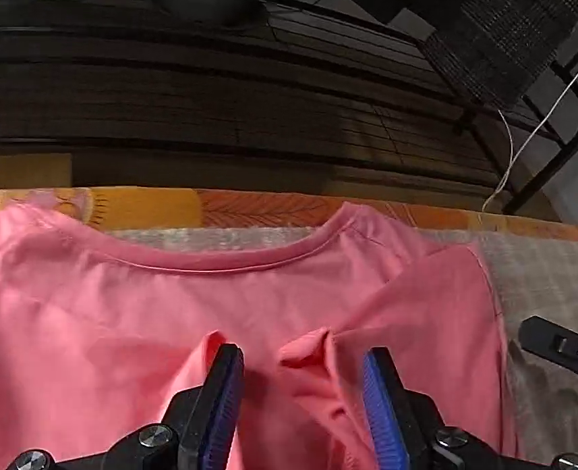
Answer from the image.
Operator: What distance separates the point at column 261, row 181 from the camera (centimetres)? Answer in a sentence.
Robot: The point at column 261, row 181 sits about 71.2cm away.
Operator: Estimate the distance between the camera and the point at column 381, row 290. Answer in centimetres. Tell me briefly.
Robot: 20.0cm from the camera.
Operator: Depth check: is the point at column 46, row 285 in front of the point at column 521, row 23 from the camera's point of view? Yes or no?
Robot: yes
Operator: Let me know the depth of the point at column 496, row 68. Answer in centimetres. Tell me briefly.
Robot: Somewhere near 43.6cm.
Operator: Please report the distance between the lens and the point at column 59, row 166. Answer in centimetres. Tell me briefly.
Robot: About 43.3cm.
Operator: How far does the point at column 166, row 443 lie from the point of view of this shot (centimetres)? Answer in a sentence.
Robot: The point at column 166, row 443 sits about 7.3cm away.
